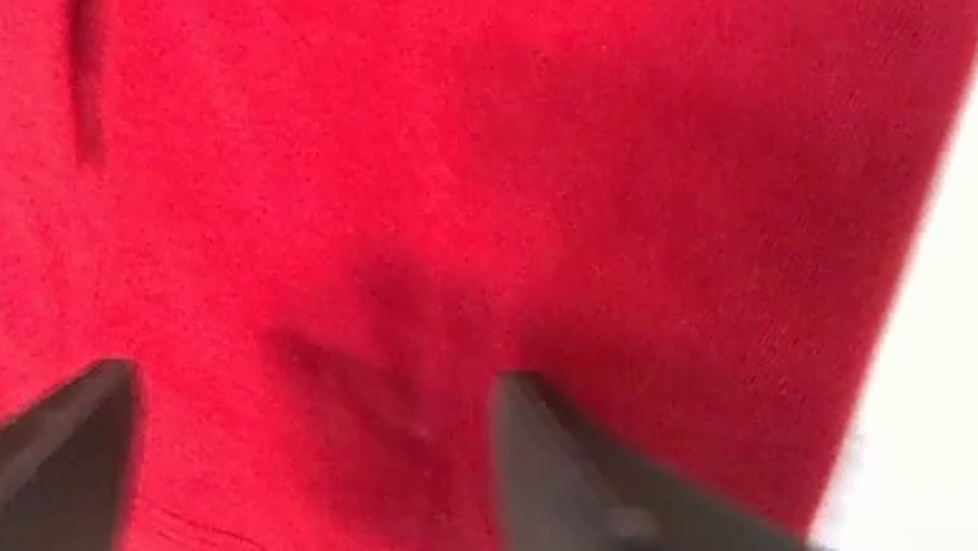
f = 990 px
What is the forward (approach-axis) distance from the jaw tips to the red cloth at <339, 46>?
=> roughly 4.5 cm
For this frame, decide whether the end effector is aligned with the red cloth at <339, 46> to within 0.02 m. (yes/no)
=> no
